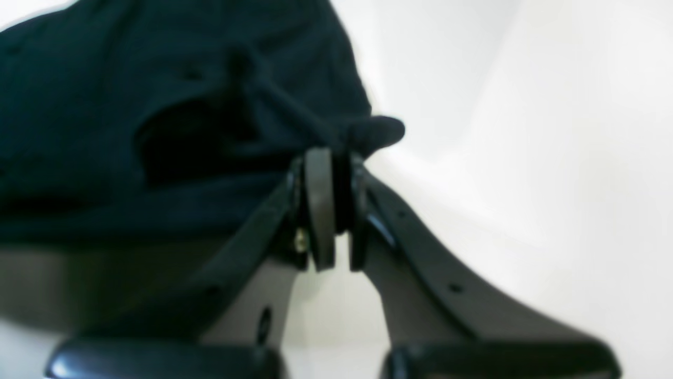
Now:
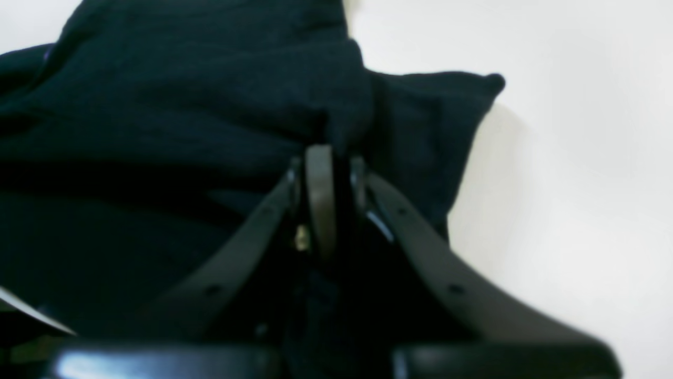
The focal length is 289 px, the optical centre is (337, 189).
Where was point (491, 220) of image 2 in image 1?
[342, 326]
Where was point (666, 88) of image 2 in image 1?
[433, 227]
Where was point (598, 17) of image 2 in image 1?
[392, 184]
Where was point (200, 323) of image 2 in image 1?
on the gripper
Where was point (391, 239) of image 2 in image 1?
on the gripper
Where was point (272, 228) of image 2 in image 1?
on the gripper
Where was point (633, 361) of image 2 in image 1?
out of view
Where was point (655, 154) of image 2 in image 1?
hidden
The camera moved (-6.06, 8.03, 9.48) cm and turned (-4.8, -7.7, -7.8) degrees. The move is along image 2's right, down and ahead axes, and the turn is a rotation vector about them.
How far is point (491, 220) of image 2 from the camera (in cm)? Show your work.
Same point in image 1: (342, 326)
Lens distortion: small
Corrected for the turn = (342, 326) rotated by (4.8, 7.7, 7.8) degrees = (364, 300)
Disparity in x = 364 - 491 = -127 px
Pixels from centre = 364 - 337 = 27 px
Depth = (focal length * move right - pixels from centre * move ahead) / disparity = (289 * (-6.06) - 27 * 9.48) / (-127) = (-1751.34 - 255.96) / (-127) = -2007.3 / (-127) = 15.8 cm
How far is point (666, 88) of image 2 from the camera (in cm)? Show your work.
Same point in image 1: (433, 227)
Lens distortion: too large to triangulate
Depth by eye: about 15.0 cm
